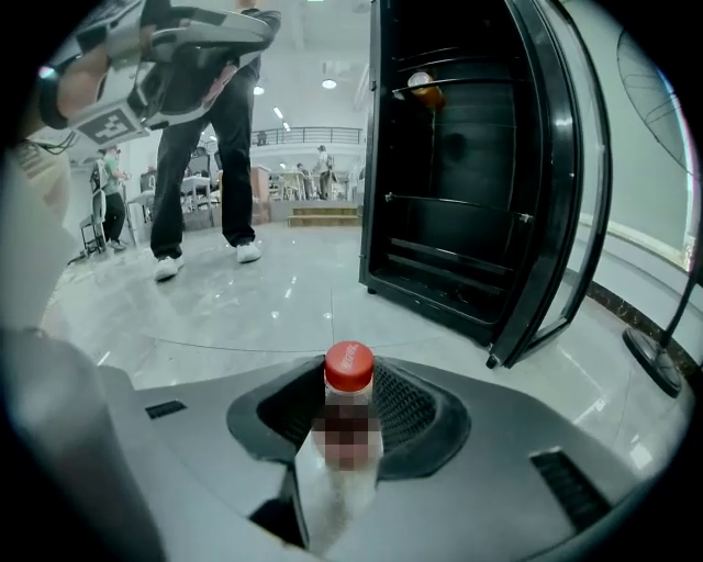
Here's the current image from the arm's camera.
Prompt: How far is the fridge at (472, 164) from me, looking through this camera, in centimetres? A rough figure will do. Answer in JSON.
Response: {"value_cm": 39}

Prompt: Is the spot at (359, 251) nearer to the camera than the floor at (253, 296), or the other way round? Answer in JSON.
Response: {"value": "floor at (253, 296)"}

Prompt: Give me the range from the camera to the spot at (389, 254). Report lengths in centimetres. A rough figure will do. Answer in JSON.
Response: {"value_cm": 44}

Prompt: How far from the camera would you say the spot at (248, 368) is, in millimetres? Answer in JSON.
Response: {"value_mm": 217}

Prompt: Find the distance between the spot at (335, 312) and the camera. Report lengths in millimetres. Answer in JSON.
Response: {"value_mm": 377}

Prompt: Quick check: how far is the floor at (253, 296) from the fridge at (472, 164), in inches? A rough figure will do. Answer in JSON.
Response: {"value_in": 30}

